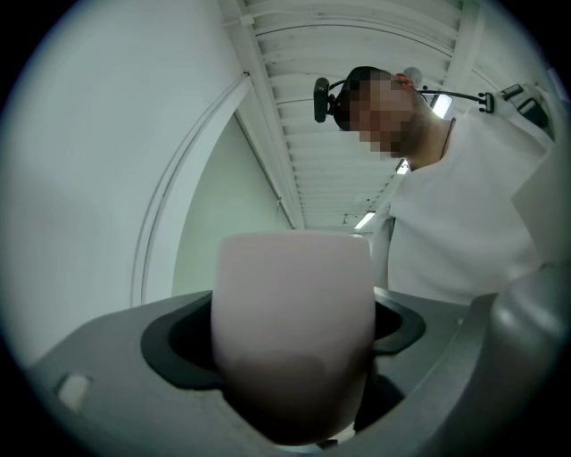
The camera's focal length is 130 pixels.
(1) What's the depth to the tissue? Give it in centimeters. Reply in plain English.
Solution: I don't see the tissue anywhere in the frame.
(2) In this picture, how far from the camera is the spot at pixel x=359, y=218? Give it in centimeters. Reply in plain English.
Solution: 398.6 cm from the camera.
